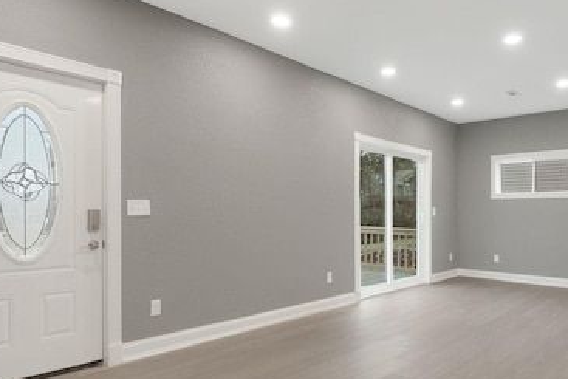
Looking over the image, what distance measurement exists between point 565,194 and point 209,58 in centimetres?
553

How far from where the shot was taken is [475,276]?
6.55 meters

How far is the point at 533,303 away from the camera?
176 inches

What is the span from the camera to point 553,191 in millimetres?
5747

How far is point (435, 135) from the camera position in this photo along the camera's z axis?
649 centimetres

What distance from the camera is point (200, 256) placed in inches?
142

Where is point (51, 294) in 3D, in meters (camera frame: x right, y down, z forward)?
(-1.57, 0.75, 2.98)

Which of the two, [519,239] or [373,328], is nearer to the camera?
[373,328]

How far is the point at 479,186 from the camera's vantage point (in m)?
6.62

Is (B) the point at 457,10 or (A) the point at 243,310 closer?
(B) the point at 457,10

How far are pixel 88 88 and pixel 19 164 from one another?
72cm

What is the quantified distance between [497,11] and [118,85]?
3080 millimetres

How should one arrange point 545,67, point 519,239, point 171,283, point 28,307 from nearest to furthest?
point 28,307, point 171,283, point 545,67, point 519,239

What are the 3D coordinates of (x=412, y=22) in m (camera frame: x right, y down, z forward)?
(1.16, -1.46, 3.46)

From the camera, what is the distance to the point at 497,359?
2763 mm

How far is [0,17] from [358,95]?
3620 mm

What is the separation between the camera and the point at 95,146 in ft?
10.6

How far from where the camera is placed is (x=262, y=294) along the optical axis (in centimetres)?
401

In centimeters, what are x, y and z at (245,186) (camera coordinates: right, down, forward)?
(-34, -1, 399)

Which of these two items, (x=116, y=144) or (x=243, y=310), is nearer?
(x=116, y=144)

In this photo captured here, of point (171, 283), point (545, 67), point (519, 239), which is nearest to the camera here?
point (171, 283)

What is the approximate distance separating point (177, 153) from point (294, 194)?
53.5 inches

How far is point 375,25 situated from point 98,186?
2.66m
